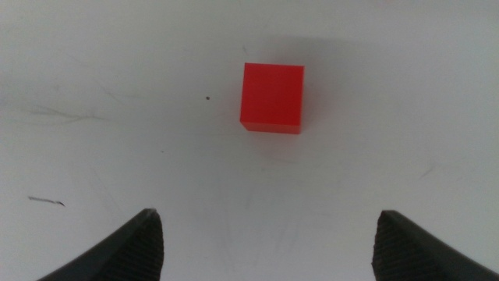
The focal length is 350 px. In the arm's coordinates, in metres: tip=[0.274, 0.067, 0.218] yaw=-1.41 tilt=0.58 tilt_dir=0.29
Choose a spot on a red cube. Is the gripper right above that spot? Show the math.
Red cube: pixel (271, 98)
Spot straight below the gripper: (276, 228)
Gap right in the image ~ -0.001 m
Gap up in the image ~ 0.100 m
Image right, in the arm's axes = (cos(yaw), sin(yaw)) = (cos(-1.41), sin(-1.41)) = (0.160, -0.987)
Image up, in the arm's axes = (-sin(yaw), cos(yaw)) = (0.987, 0.160)
Move = gap right * image right + gap up * image up = -0.001 * (0.160, -0.987) + 0.100 * (0.987, 0.160) = (0.099, 0.017) m
Target = tip + move = (0.274, 0.067) + (0.099, 0.017) = (0.373, 0.084) m
Length of the move = sqrt(0.099**2 + 0.017**2) = 0.100 m
Lined up (within 0.02 m)? 0.100 >= 0.02, so no
